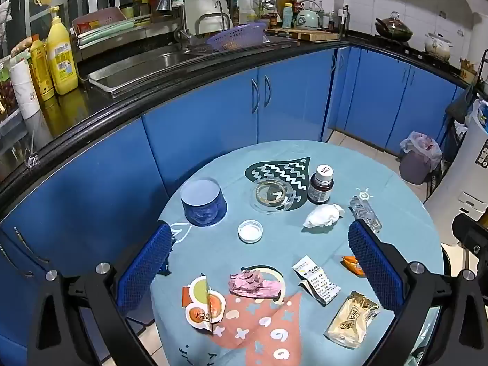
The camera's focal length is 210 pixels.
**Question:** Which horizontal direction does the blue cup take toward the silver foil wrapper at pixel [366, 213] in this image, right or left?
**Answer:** Right

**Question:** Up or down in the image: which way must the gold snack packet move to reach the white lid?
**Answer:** Up

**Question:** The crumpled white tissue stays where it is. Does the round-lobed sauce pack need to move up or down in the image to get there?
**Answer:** Up

